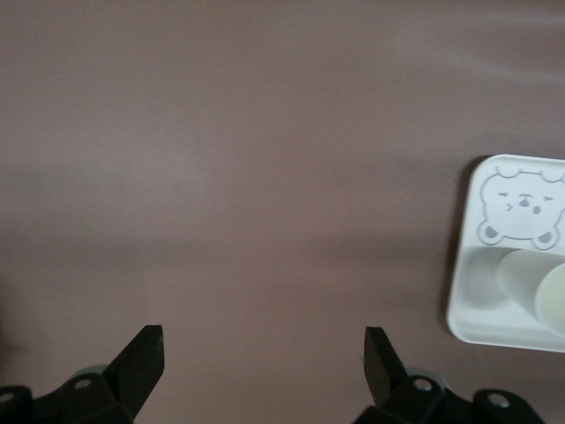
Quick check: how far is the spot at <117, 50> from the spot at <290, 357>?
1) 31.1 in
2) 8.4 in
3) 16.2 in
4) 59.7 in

3

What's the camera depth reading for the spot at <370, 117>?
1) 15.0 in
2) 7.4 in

1

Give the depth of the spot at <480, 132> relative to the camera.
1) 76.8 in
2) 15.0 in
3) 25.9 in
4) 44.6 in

2

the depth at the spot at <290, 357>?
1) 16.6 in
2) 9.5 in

1

